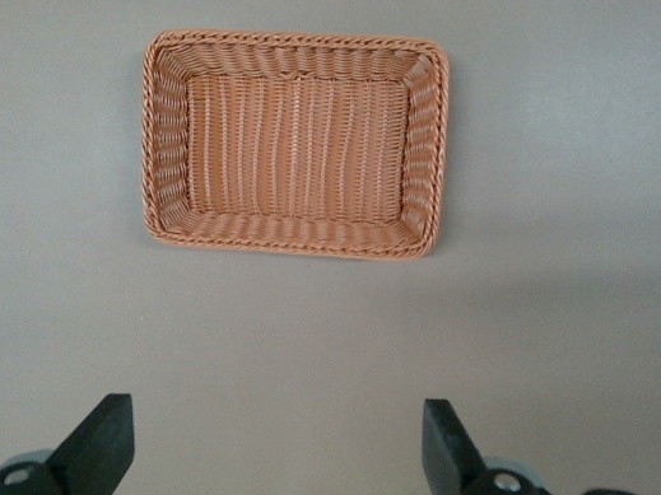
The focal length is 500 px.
[request] Compute the depth of point x=171, y=145 in camera coordinates. (in cm) Tell me briefly.
[reply] Approximately 59.4 cm.
[request] distance point x=171, y=145 and the empty brown wicker basket at x=158, y=139
(in cm) Tell me briefly.
[reply] About 2.4 cm apart.
[request] Which object has the greater depth, point x=220, y=54 or point x=389, y=458? Answer in a sentence.
[reply] Point x=389, y=458 is further away.
[request] i need the depth for the empty brown wicker basket at x=158, y=139
(in cm) Answer in a sentence.
[reply] The empty brown wicker basket at x=158, y=139 sits about 57.2 cm away.
